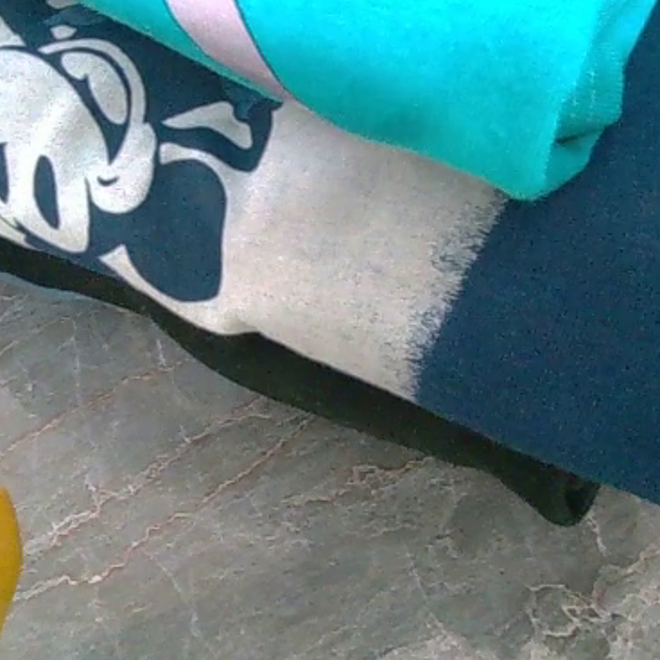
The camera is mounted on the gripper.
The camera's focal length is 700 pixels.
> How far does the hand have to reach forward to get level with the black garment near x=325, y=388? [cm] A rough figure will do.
The black garment is 5 cm ahead.
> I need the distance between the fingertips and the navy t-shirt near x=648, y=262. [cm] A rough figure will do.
5 cm.
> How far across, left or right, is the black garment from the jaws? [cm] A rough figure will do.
Just about 1 cm to the left.
